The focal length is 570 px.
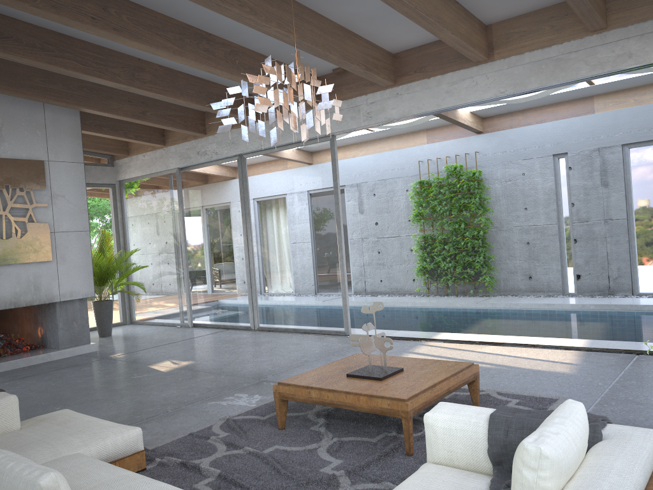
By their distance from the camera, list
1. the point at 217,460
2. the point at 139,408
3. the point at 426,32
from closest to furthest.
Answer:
the point at 217,460 → the point at 139,408 → the point at 426,32

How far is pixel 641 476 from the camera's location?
1881 millimetres

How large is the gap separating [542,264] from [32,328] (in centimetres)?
841

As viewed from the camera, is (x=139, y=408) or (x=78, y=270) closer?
(x=139, y=408)

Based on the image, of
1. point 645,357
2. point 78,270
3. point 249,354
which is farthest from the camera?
point 78,270

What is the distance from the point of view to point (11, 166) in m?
7.24

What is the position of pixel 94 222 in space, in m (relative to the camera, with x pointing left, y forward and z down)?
(4.28, 10.41, -0.40)

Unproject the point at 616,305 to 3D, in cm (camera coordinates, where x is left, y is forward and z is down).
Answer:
(-437, 850, 91)

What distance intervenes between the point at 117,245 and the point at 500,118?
7.58m

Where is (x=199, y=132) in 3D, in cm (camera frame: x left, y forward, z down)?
(201, 893, -178)

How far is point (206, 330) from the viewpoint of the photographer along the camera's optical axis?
30.3ft

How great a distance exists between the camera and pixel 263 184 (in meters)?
8.56

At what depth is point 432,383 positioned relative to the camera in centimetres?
369

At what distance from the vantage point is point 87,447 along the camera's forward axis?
127 inches

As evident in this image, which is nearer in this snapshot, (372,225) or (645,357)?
(645,357)

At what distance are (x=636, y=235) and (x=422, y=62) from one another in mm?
5131

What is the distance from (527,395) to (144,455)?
285 centimetres

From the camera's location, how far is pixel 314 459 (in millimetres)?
3466

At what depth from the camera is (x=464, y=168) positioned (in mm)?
10926

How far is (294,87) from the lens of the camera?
128 inches

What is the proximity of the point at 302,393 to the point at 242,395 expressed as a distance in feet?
4.50

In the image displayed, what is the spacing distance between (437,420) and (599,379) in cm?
279

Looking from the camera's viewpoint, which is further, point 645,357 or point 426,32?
point 426,32
